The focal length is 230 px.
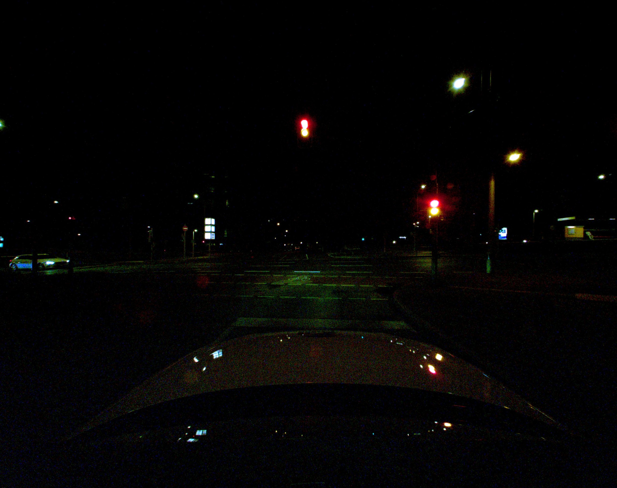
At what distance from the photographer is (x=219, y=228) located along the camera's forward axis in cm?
5974

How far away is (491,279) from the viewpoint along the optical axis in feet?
29.8

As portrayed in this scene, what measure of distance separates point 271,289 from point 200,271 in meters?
7.74

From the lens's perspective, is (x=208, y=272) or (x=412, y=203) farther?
(x=412, y=203)

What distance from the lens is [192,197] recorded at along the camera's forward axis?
60.0m

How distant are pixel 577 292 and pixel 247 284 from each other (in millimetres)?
10148

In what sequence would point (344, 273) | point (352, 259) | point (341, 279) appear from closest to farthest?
point (341, 279)
point (344, 273)
point (352, 259)

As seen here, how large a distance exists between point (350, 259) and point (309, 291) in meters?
14.2

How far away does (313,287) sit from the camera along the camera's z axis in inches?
330

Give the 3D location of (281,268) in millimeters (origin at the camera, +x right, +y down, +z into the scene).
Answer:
(-2091, 1683, 15279)

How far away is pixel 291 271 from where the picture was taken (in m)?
13.3

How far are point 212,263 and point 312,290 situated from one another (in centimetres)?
1602

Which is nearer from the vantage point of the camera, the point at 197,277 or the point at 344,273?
the point at 197,277

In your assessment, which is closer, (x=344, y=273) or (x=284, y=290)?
(x=284, y=290)

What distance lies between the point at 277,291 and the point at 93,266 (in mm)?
25084

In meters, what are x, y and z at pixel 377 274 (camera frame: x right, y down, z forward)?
(3.39, 1.65, 12.02)

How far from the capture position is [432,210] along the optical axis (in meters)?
8.48

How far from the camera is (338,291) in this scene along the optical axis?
7.79 m

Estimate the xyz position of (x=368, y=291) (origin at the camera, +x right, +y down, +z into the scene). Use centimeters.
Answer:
(187, 161, 776)

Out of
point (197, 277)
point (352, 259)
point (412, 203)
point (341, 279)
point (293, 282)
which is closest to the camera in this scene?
point (293, 282)

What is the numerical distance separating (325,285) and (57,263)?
26419 mm

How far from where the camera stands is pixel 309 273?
1260 centimetres

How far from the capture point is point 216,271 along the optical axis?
44.4 ft
